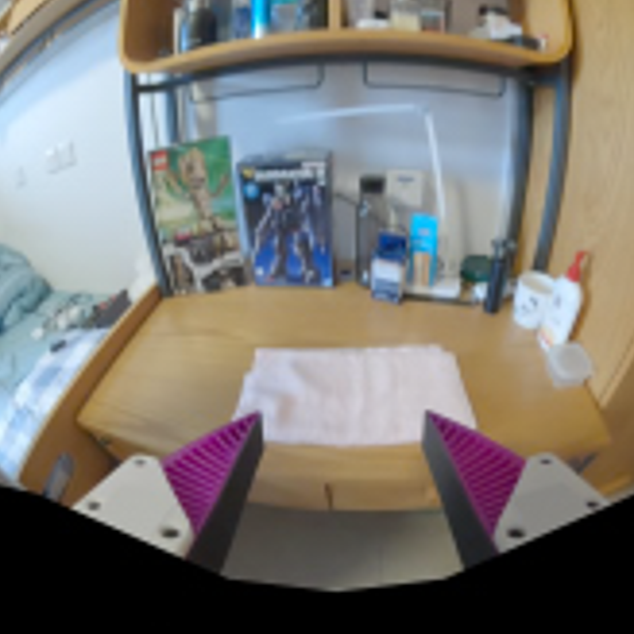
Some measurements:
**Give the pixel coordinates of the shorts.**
Not in view

**depth from camera for the white towel @ (357, 392)
Give it in cm.**
52.0

**What's the depth of the wooden desk @ (175, 365) in this frame (cm)?**
60.5

**Estimate the true distance between the point at (624, 268) and the point at (222, 392). Give it in cm.**
69.6

**What distance is there between the point at (303, 547) and the point at (160, 291) (cm)?**
90.1

